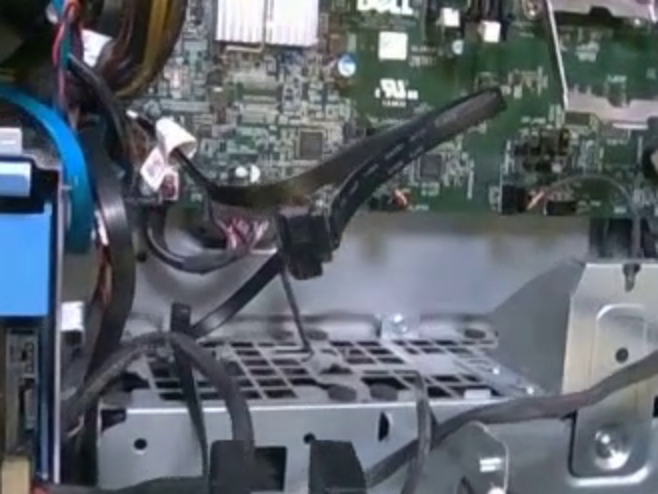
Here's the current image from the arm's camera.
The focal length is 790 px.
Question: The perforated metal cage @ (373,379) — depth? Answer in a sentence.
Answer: The z-distance from the camera to the perforated metal cage @ (373,379) is 324 mm.

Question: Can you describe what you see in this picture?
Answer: I see the inside of a computer, with a green circuit board at the top, black cables running across the middle, a metal cage with a grid of openings below, and a bright blue part at the left.

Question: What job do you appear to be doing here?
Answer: I seem to be working on the inside of an opened computer, though the exact step isn't clear.

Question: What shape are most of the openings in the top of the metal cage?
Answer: They are mostly rectangular, laid out in a grid.

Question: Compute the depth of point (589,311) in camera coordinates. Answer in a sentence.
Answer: The camera is separated from point (589,311) by 317 mm.

